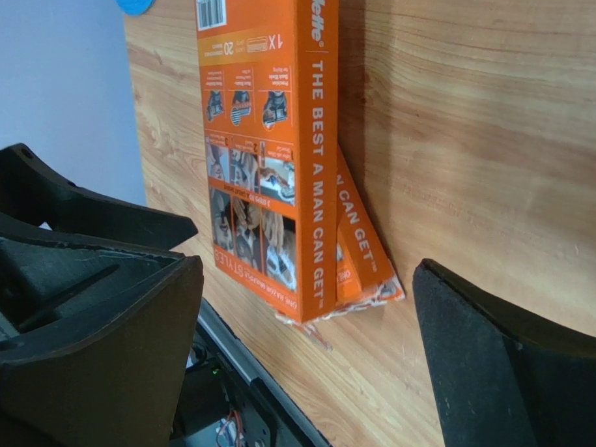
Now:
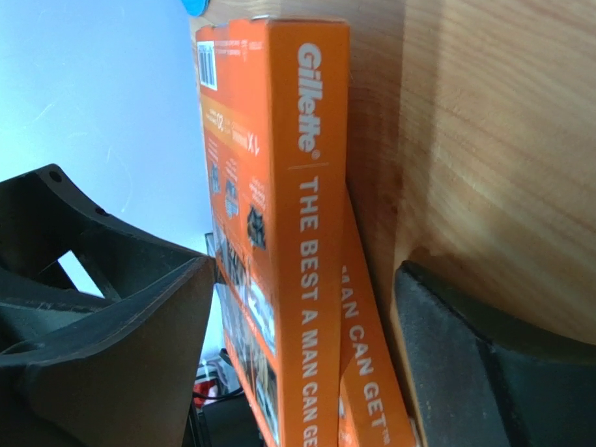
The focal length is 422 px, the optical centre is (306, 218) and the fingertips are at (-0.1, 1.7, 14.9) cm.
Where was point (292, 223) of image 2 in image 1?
[307, 93]
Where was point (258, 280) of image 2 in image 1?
[276, 152]
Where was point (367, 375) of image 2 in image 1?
[355, 224]
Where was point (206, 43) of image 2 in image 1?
out of view
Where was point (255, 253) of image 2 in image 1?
[273, 131]
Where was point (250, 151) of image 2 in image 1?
[271, 49]
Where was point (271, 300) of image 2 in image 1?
[292, 157]
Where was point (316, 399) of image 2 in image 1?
[322, 243]
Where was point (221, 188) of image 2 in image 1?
[224, 107]
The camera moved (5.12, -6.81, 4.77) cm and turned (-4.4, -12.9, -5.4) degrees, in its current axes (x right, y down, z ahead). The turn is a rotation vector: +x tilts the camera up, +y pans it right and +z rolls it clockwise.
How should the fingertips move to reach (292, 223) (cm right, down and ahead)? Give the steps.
Match in image 1: (307, 93)
Lens distortion: small
With the camera's turn undone = (307, 93) rotated by (4.4, 12.9, 5.4) degrees = (419, 58)
Parallax in y = 58 - 223 = -165 px
Pixels from centre = 58 - 218 = -160 px
Depth = (focal length × move down - pixels from centre × move ahead) / parallax = (422 × (-6.81) - (-160) × 4.77) / (-165) = (-2873.82 - (-763.2)) / (-165) = -2110.62 / (-165) = 12.8 cm
Right of the camera = (x - centre x) × depth / focal length = (292 - 306) × 12.8 / 422 = -0.4 cm
Down from the camera = (y - centre y) × depth / focal length = (223 - 218) × 12.8 / 422 = 0.2 cm
Offset = (right, down, depth) - fingertips = (-0.4, 0.2, 12.8) - (-0.1, 1.7, 14.9) = (-0.3, -1.5, -2.1) cm
Between the fingers? no
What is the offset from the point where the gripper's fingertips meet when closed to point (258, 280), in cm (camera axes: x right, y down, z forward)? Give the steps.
Match in image 1: (276, 152)
Lens distortion: small
With the camera's turn undone = (276, 152) rotated by (4.4, 12.9, 5.4) degrees = (380, 119)
Parallax in y = 119 - 280 = -161 px
Pixels from centre = 119 - 218 = -99 px
Depth = (focal length × move down - pixels from centre × move ahead) / parallax = (422 × (-6.81) - (-99) × 4.77) / (-161) = (-2873.82 - (-472.23)) / (-161) = -2401.59 / (-161) = 14.9 cm
Right of the camera = (x - centre x) × depth / focal length = (258 - 306) × 14.9 / 422 = -1.7 cm
Down from the camera = (y - centre y) × depth / focal length = (280 - 218) × 14.9 / 422 = 2.2 cm
Offset = (right, down, depth) - fingertips = (-1.7, 2.2, 14.9) - (-0.1, 1.7, 14.9) = (-1.6, 0.5, 0.0) cm
Between the fingers? yes
